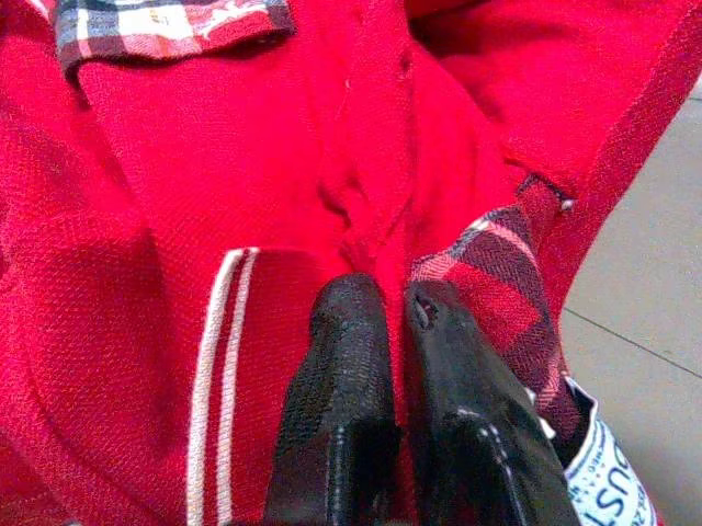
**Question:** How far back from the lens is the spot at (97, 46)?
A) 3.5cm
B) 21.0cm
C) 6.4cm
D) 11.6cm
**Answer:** D

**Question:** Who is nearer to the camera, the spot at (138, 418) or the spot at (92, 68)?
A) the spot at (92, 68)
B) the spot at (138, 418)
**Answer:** B

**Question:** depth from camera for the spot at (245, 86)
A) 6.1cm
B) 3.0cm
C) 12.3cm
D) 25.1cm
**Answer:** C

